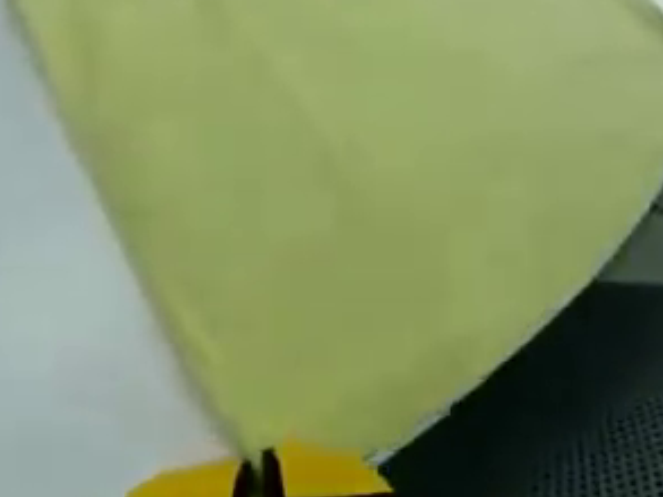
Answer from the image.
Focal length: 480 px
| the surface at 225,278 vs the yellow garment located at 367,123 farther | yellow garment located at 367,123 |
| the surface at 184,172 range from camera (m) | 0.14 |
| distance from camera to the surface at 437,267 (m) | 0.15 |
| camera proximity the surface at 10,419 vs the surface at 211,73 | surface at 10,419 |
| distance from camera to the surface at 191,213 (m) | 0.14 |
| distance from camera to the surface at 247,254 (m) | 0.14 |
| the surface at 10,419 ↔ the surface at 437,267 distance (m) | 0.14 |
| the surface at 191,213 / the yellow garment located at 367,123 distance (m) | 0.07 |
